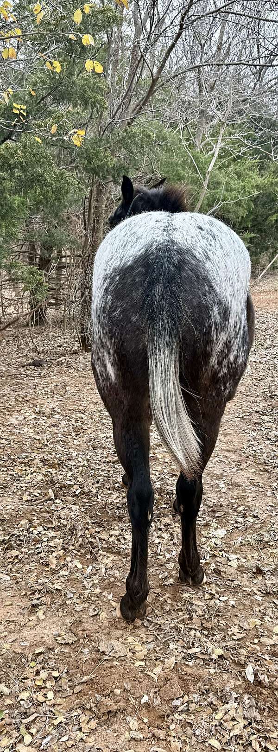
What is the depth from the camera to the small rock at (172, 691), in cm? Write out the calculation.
Edge pixels: (159, 695), (179, 686)
Physical span across the line of sight: about 9.4 cm
Span in the image = sqrt((179 - 159)^2 + (695 - 686)^2) = 22 px
Focal length: about 430 px
Distance from the camera = focal length * physical span / span in the image = 430 * 9.4 / 22 = 183.7 cm
